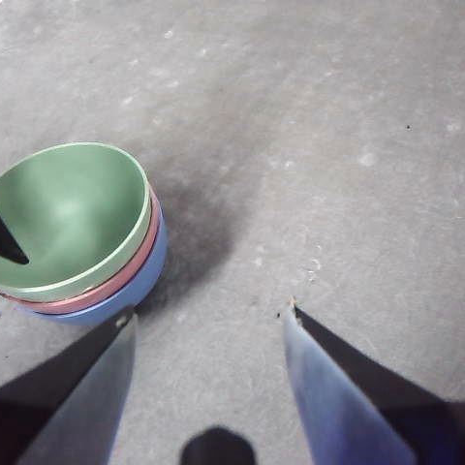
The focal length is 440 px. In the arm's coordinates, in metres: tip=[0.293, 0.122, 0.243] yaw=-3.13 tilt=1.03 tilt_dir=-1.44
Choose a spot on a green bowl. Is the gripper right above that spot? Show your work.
Green bowl: at (78, 207)
Where the gripper would land: (269, 459)
Offset right in the picture ≈ -0.164 m
Offset up in the picture ≈ 0.213 m
Picture right, in the arm's axes = (cos(yaw), sin(yaw)) = (cos(-3.13), sin(-3.13)) = (-1.000, -0.012)
Picture up, in the arm's axes = (-sin(yaw), cos(yaw)) = (0.012, -1.000)
Move = offset right × picture right + offset up × picture up = -0.164 × (-1.000, -0.012) + 0.213 × (0.012, -1.000) = (0.167, -0.211) m
Goal = tip + move = (0.293, 0.122) + (0.167, -0.211) = (0.460, -0.089) m
Distance to move = √(0.167² + (-0.211)²) = 0.269 m
Lined up (within 0.02 m)? 0.269 ≥ 0.02, so no
